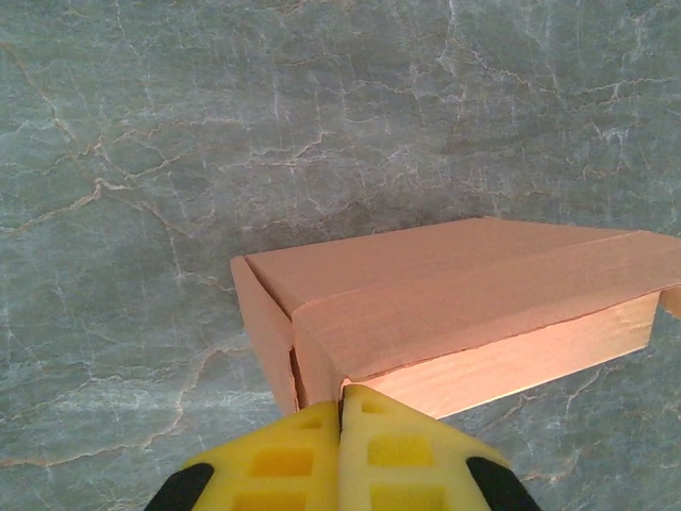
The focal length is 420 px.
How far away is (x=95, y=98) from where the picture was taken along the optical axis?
178 millimetres

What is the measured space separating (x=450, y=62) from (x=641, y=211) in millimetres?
191

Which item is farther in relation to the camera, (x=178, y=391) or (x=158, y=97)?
(x=178, y=391)

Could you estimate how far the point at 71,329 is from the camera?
189 millimetres

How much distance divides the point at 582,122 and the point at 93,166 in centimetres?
28.8

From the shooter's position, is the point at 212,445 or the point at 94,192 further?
the point at 212,445

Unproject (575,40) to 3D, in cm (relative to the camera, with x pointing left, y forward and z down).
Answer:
(-15.1, 26.1, -13.6)

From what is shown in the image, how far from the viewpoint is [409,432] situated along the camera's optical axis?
0.071 metres

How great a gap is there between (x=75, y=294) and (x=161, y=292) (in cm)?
3.6

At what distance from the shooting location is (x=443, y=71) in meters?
0.233

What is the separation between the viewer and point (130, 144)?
18.6 cm

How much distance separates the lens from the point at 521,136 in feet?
0.846

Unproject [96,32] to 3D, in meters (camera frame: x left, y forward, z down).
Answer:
(0.101, 0.175, -0.094)

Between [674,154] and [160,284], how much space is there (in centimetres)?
36.3

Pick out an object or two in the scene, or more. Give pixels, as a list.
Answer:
- box [458, 309]

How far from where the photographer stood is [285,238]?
0.216 m

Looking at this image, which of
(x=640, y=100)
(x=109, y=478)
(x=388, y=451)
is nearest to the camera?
(x=388, y=451)

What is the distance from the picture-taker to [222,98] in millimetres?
196
